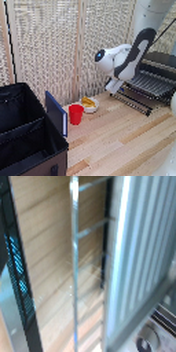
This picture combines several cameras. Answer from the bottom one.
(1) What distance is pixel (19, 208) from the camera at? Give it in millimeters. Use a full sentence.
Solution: The scene depth at pixel (19, 208) is 162 millimetres.
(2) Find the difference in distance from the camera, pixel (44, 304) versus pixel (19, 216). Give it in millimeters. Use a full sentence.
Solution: Along the optical axis, pixel (44, 304) lies beyond pixel (19, 216) by 66 millimetres.
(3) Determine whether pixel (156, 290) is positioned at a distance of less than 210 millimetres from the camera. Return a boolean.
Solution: false
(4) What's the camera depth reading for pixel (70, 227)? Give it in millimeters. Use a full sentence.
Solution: Looking through the camera, pixel (70, 227) is about 221 millimetres away.
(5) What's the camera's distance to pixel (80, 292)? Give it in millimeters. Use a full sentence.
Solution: Pixel (80, 292) is at a depth of 278 millimetres.
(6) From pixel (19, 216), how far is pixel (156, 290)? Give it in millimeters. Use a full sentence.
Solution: Taking depth into account, pixel (19, 216) and pixel (156, 290) are 222 millimetres apart.
